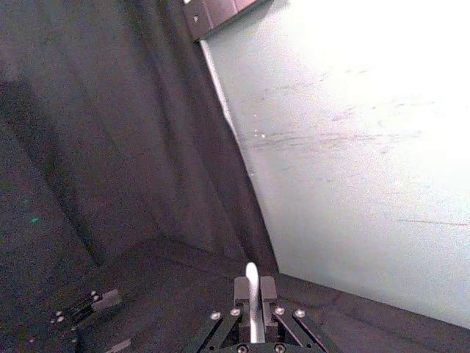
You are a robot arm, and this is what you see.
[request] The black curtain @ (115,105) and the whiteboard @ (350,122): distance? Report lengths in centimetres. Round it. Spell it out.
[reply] Fifty-seven centimetres.
